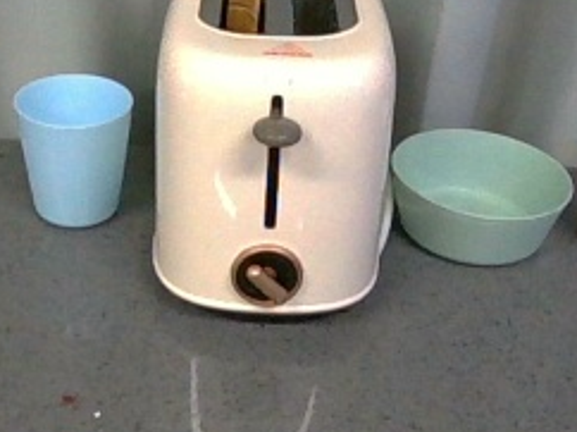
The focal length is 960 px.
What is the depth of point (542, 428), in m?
0.495
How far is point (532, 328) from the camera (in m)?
0.565
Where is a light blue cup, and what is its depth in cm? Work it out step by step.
Pixel: (65, 177)
Endpoints: (73, 75), (73, 225)
Apparent size = 225 − 75 = 150 px
Physical size ≈ 10.6 cm
Distance from the camera = focal length × physical size / apparent size = 960 × 10.6 / 150 = 67.8 cm
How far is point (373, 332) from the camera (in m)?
0.559
